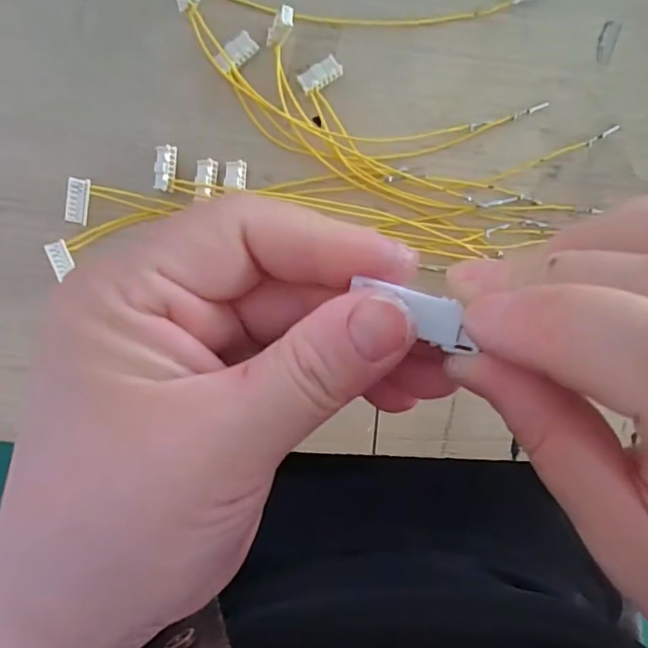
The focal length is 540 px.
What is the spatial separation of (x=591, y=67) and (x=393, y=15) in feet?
0.318

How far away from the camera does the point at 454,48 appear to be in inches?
10.07

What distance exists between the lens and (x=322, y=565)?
0.277 metres

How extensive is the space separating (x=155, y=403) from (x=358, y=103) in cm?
19.2

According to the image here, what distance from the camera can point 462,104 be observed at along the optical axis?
256mm

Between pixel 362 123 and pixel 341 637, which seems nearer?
pixel 341 637

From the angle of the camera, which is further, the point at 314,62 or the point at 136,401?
the point at 314,62

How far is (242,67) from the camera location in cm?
25.2

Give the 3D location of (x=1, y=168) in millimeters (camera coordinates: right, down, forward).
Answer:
(-149, -72, 271)

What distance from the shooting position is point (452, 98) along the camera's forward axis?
256 mm

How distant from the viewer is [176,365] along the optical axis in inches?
4.62

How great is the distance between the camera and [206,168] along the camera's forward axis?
0.255m

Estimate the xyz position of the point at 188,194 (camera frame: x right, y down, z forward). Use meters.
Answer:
(-0.061, -0.059, 0.257)

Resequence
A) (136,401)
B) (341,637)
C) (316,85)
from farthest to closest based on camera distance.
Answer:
(316,85) > (341,637) > (136,401)

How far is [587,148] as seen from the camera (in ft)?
0.841

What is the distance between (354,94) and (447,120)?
0.146 feet

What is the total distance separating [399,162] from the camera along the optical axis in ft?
0.844

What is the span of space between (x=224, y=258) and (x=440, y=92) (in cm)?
18.2

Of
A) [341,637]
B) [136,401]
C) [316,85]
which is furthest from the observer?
[316,85]

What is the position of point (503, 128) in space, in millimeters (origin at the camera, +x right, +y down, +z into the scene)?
(86, -93, 258)

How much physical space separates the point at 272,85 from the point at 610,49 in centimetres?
16.0

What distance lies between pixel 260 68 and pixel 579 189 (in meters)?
0.160
